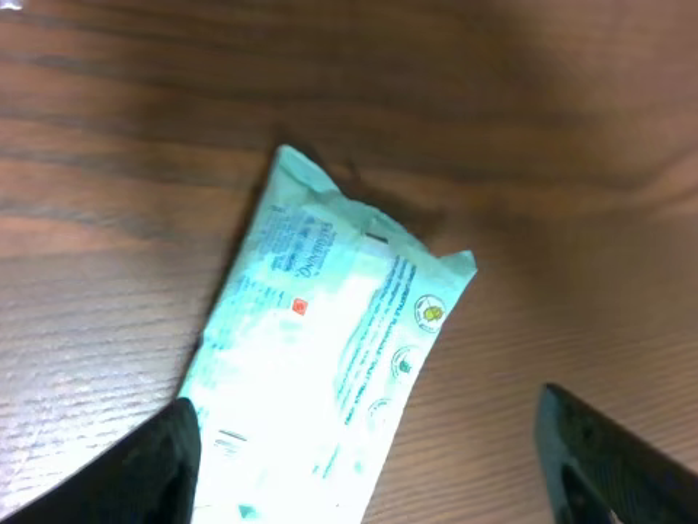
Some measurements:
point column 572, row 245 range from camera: 23.5 centimeters
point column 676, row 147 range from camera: 25.7 centimeters
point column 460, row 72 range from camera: 20.4 centimeters
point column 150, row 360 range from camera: 16.9 centimeters
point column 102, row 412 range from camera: 16.5 centimeters
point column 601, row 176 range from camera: 23.8 centimeters
